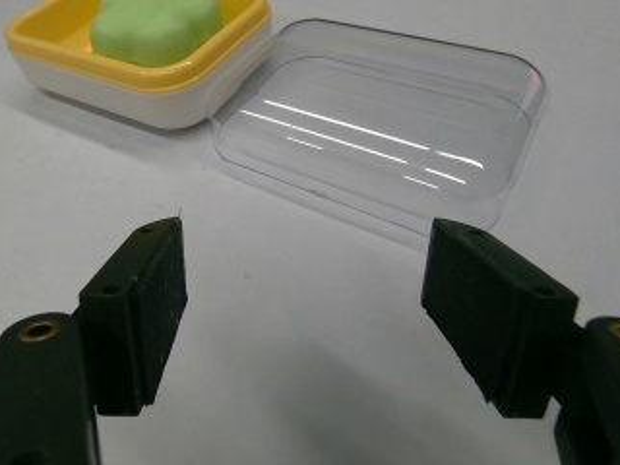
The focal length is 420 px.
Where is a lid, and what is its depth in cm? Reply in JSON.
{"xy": [378, 121], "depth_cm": 19.9}
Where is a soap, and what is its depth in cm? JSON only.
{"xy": [148, 33], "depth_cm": 18.9}
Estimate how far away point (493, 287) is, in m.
0.08
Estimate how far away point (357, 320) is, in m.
0.14
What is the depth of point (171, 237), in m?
0.09
